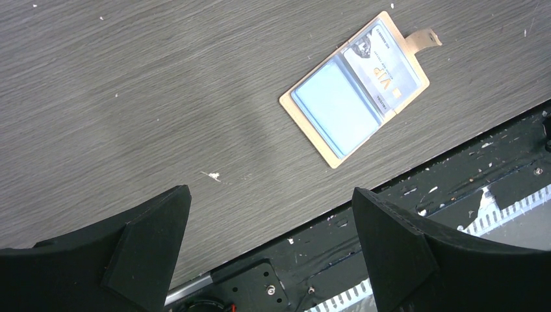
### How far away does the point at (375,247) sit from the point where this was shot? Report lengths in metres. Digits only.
0.11

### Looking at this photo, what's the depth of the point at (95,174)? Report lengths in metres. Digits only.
0.29

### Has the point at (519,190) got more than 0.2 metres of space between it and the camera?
Yes

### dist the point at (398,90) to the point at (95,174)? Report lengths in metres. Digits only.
0.35

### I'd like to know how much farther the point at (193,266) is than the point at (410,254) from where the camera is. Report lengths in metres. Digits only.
0.24

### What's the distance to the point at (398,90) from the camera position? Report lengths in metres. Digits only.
0.33

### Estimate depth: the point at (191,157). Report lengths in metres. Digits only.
0.30

